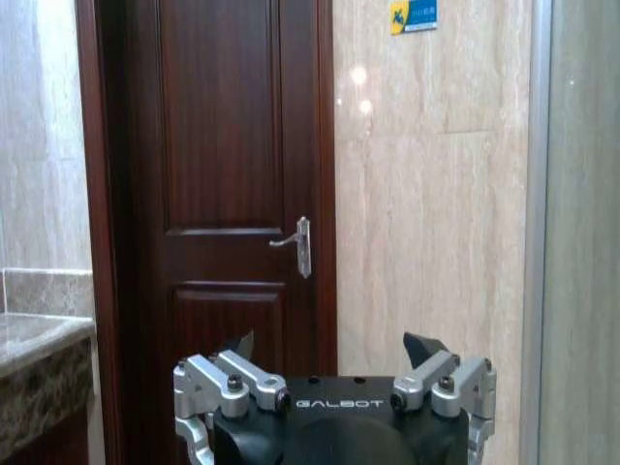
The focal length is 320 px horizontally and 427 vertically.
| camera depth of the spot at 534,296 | 74.5 centimeters. |
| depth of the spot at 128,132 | 106.7 centimeters. |
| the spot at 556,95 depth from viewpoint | 68.6 centimeters. |
